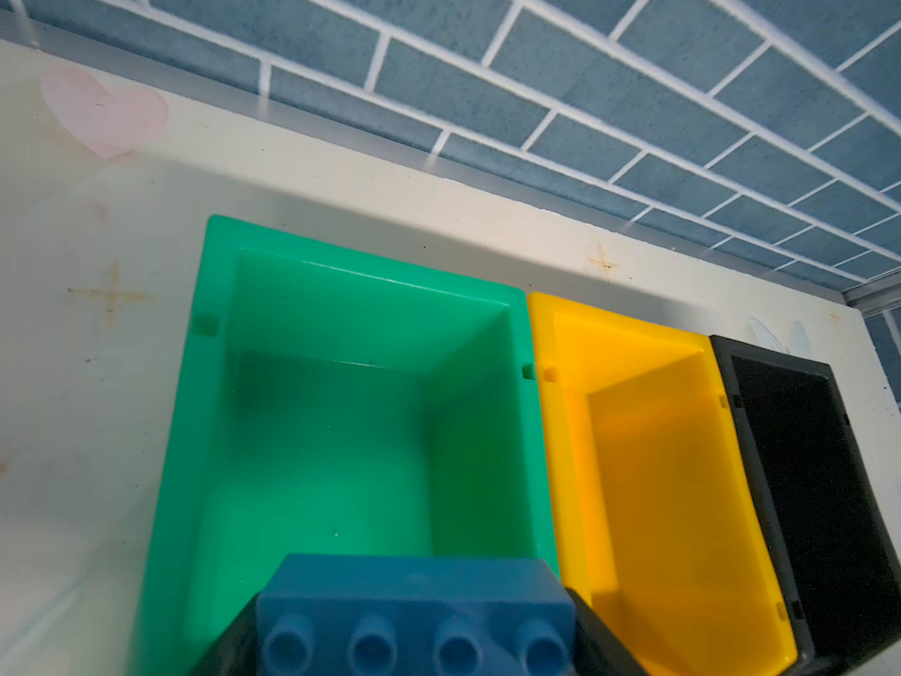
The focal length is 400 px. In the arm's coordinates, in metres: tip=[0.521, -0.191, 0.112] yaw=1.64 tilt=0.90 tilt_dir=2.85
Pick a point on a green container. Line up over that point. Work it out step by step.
Green container: at (361, 270)
Going straight down, the gripper lands at: (407, 608)
Error right in the picture ≈ -0.011 m
Error up in the picture ≈ 0.094 m
Picture right, in the arm's axes = (cos(yaw), sin(yaw)) = (cos(1.64), sin(1.64)) = (-0.069, 0.998)
Picture up, in the arm's axes = (-sin(yaw), cos(yaw)) = (-0.998, -0.069)
Move = error right * picture right + error up * picture up = -0.011 * (-0.069, 0.998) + 0.094 * (-0.998, -0.069) = (-0.093, -0.017) m
New position = tip + move = (0.521, -0.191) + (-0.093, -0.017) = (0.428, -0.208) m
Distance to move = sqrt((-0.093)^2 + (-0.017)^2) = 0.095 m
Lined up already (within 0.02 m)? 0.095 >= 0.02, so no
